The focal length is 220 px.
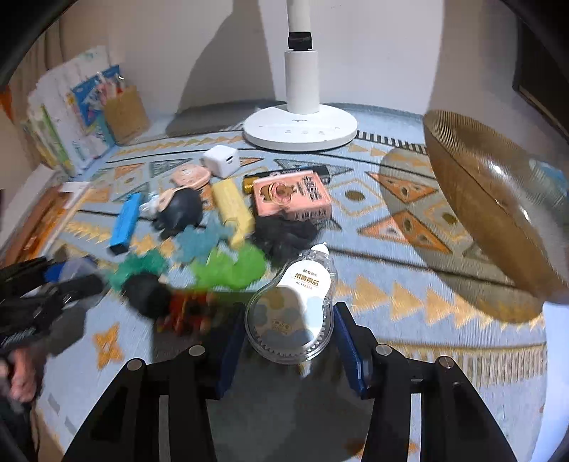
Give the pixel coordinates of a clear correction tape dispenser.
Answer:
(293,309)

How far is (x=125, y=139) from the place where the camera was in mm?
347

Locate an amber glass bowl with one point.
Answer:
(498, 210)

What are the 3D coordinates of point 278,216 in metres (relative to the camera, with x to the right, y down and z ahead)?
(-0.006, -0.025, 0.153)

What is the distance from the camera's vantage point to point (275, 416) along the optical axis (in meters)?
0.095

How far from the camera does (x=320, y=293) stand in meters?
0.116

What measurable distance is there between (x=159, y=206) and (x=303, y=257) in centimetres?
12.1

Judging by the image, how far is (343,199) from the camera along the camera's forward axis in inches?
7.33

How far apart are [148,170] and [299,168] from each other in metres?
0.221

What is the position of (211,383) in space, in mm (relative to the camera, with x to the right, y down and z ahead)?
(-25, 45, 61)

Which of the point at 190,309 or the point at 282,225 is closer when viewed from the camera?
the point at 190,309

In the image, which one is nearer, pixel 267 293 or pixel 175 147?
pixel 267 293

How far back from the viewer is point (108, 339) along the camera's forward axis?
11.9 cm

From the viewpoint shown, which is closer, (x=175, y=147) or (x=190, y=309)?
(x=190, y=309)

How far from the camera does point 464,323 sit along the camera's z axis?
0.368 feet

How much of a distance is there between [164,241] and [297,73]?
0.266m

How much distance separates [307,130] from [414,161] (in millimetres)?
140

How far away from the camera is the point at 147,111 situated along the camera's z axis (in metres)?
0.379

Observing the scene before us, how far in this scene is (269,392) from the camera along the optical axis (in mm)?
104
